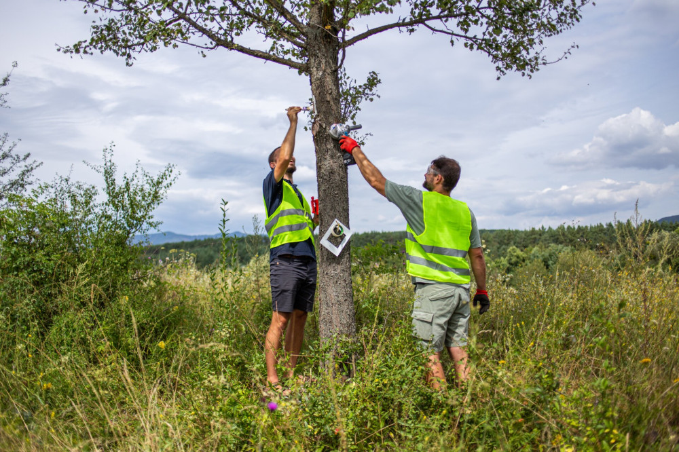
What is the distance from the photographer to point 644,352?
4.02m

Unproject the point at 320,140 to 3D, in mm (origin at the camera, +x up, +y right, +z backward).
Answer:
(778, -175, -4281)

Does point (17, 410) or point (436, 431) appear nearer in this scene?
point (436, 431)

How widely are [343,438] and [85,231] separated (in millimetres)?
4701

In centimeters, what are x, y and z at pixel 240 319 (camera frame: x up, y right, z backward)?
(-102, -108, -515)

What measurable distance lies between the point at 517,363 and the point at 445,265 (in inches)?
34.9

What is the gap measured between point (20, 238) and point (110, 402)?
113 inches

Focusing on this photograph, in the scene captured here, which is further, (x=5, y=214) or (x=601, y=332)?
(x=5, y=214)

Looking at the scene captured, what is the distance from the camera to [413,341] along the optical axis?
11.7ft

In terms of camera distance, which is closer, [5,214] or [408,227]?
[408,227]

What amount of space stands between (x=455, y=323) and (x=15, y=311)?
4806mm

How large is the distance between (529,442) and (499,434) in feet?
0.63

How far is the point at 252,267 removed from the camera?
26.7 feet

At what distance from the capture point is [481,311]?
4.29 metres

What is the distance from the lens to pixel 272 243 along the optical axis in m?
4.45

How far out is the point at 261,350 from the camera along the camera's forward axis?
14.9ft

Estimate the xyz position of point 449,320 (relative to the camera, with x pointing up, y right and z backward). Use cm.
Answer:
(-78, 90, -390)

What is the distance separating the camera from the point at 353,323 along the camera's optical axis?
4168 millimetres

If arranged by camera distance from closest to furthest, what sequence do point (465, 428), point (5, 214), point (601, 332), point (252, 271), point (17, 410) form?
point (465, 428) → point (17, 410) → point (601, 332) → point (5, 214) → point (252, 271)

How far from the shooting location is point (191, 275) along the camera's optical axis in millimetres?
8523

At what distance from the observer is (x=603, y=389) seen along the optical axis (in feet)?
8.48

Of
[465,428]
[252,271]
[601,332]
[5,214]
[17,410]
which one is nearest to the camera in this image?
[465,428]

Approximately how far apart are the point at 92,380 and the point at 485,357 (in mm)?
3330
